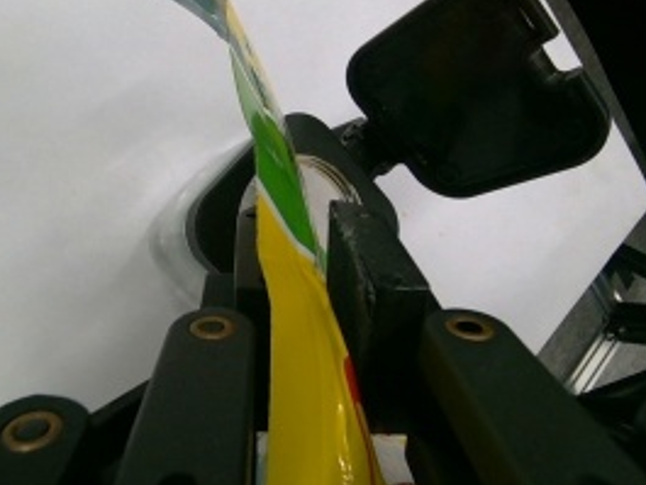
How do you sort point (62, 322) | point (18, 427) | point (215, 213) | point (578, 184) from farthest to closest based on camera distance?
point (578, 184), point (62, 322), point (215, 213), point (18, 427)

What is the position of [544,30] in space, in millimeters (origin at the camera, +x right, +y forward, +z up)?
(64, 162, 62)

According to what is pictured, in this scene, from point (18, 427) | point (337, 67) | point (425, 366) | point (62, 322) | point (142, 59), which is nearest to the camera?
point (18, 427)

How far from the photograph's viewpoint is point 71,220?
0.771ft

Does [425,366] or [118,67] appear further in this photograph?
[118,67]

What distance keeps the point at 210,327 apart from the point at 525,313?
1.136 feet

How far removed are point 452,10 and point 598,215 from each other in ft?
1.017

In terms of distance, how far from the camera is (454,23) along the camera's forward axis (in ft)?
0.563

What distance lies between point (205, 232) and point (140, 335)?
91 millimetres

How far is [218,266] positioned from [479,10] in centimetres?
11.8

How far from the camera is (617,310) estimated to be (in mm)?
1473

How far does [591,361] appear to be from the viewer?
56.68 inches

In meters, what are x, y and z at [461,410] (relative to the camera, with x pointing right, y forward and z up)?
(0.016, 0.066, -0.020)

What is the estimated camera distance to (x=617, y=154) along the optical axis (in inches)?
17.37

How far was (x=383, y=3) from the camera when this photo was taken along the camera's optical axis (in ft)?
1.098

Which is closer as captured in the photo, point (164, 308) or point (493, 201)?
point (164, 308)

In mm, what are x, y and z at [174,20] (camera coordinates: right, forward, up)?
(-77, 265, 115)

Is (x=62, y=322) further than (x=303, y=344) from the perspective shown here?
Yes

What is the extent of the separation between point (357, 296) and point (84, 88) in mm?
210

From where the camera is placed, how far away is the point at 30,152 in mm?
227

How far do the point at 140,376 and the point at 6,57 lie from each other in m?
0.162

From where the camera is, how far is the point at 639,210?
0.452 m

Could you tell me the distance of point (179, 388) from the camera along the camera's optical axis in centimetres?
6.2
